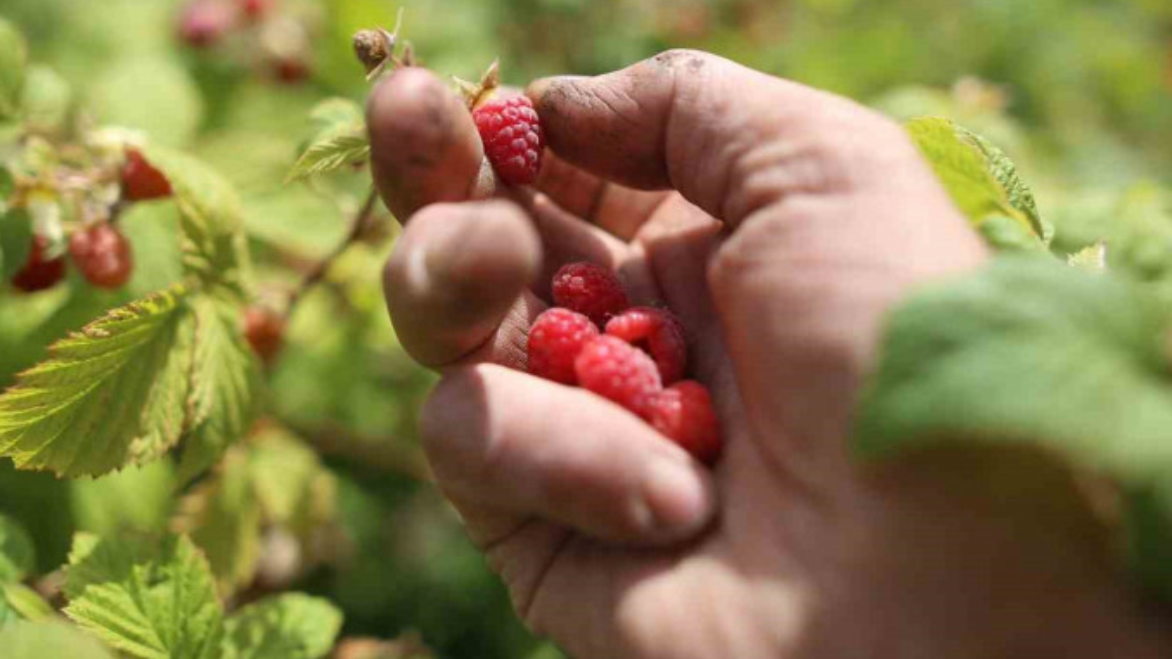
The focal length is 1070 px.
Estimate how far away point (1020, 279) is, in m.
0.16
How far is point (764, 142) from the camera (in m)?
0.21
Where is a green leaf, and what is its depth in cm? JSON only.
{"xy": [1079, 415], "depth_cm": 14.7}
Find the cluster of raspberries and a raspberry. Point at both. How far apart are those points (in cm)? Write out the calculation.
Cluster of raspberries: pixel (624, 357), depth ≈ 21.0 cm
Raspberry: pixel (511, 137), depth ≈ 22.3 cm
Offset in the image plane ≈ 5.1 cm
Depth offset = 22.3 − 21.0 = 1.3 cm
Straight-line distance = √(offset in the image plane² + depth offset²) = √(5.1² + 1.3²) = 5.3 cm
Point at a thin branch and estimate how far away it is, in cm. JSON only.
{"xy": [334, 253], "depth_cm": 27.2}
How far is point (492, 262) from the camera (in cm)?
18.1
